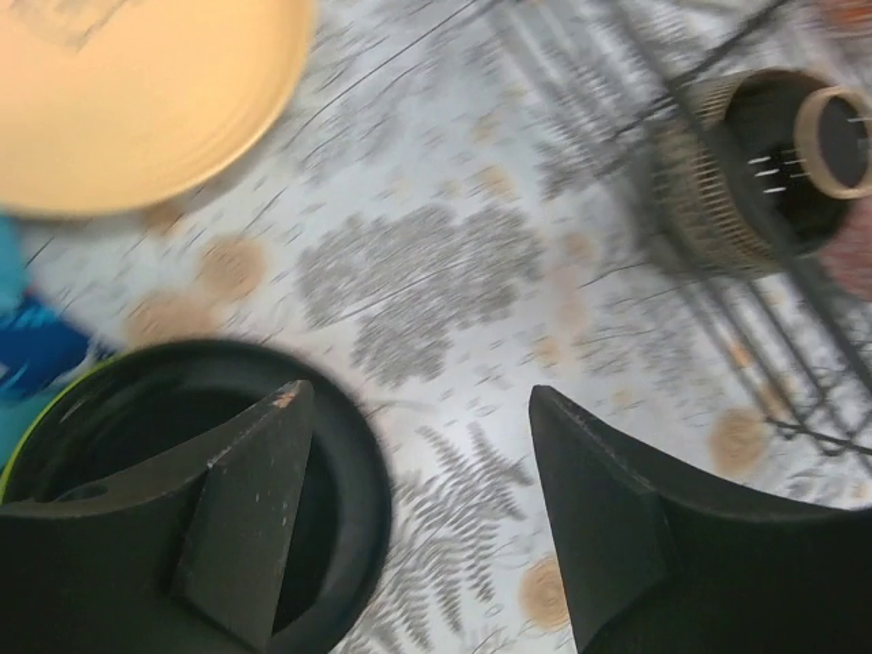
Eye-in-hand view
How far would my fingertips travel in a straight line to get to the dark plate seen at (x=156, y=398)?
(A) 0.063 meters (B) 0.127 meters
=> (B)
Where along the depth axis is the yellow-orange plate seen at (x=131, y=98), counting from the camera?
(A) 0.127 meters (B) 0.233 meters (C) 0.038 meters (D) 0.070 meters
=> (B)
How far should you strafe to line up with the yellow-orange plate seen at (x=131, y=98)?
(A) right: 0.129 meters (B) left: 0.129 meters
=> (B)
